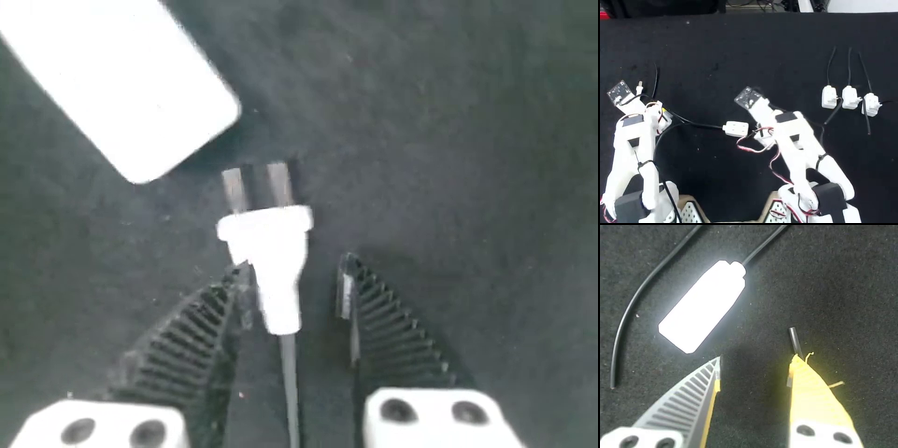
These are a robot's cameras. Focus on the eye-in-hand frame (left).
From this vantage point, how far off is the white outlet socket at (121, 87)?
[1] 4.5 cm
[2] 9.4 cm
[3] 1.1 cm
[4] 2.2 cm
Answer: [2]
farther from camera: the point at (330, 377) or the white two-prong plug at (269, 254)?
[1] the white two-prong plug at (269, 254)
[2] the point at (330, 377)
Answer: [2]
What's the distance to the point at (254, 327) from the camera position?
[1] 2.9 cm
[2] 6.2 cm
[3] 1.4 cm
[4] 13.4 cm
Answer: [4]
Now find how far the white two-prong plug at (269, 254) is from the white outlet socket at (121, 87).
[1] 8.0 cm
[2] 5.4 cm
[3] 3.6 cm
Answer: [2]
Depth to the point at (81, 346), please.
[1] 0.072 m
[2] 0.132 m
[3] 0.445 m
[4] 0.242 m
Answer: [2]
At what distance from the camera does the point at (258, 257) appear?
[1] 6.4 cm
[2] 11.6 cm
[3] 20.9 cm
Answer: [2]
